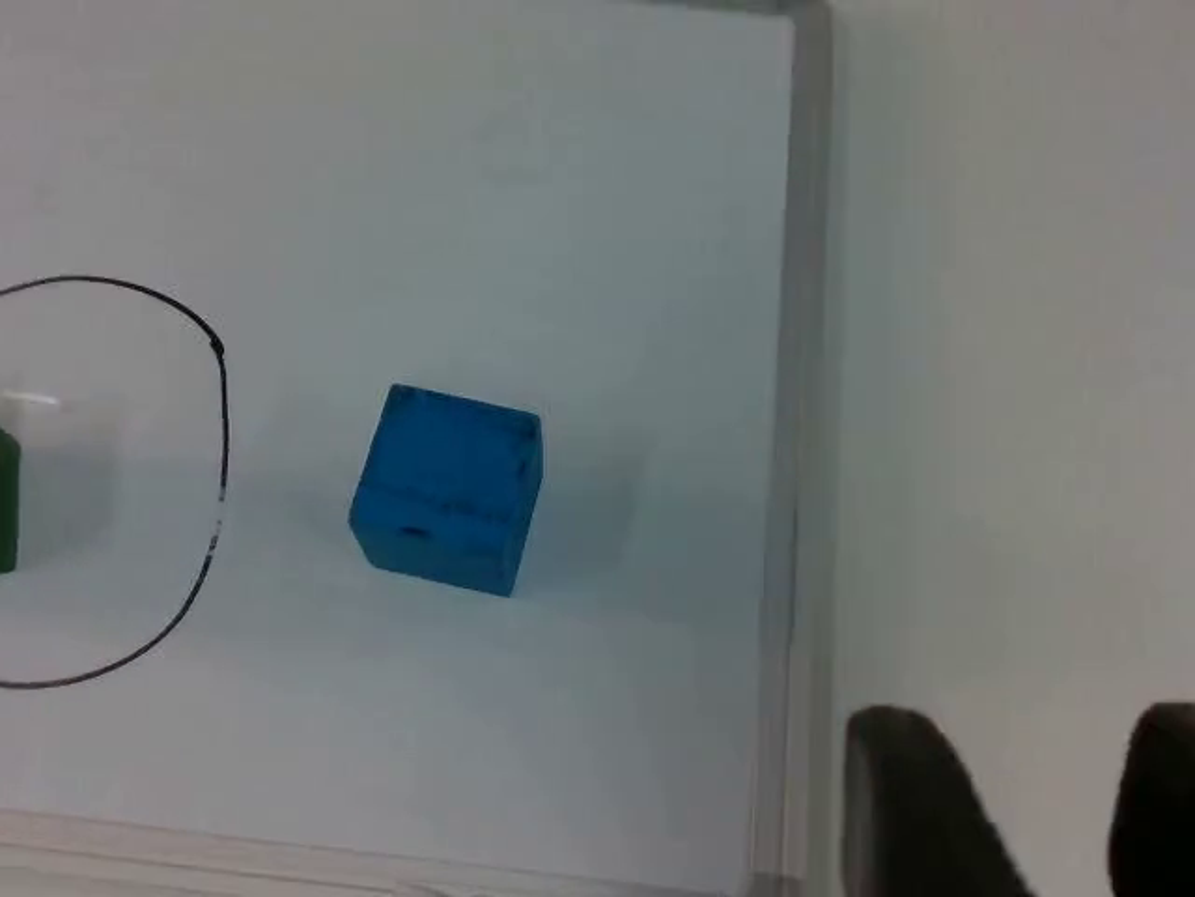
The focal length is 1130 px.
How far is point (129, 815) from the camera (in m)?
0.37
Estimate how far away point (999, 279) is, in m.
0.45
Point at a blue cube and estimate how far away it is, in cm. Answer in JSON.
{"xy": [454, 466], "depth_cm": 35.6}
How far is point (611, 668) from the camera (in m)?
0.39
